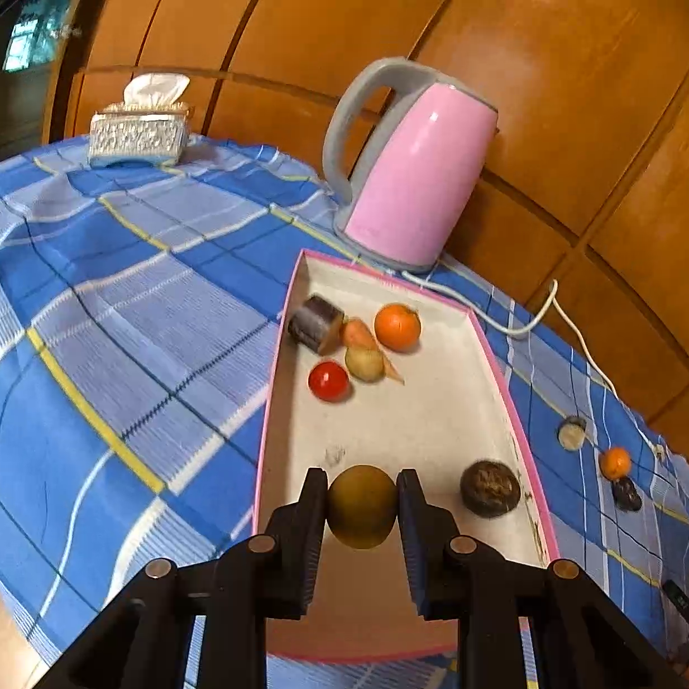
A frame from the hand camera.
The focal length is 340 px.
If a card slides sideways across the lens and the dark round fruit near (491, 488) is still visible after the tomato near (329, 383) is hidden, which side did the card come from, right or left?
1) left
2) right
1) left
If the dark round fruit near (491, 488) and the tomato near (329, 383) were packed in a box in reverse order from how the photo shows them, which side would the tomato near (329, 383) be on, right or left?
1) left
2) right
2) right
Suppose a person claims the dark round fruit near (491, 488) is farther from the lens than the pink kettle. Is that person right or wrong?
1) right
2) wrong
2) wrong
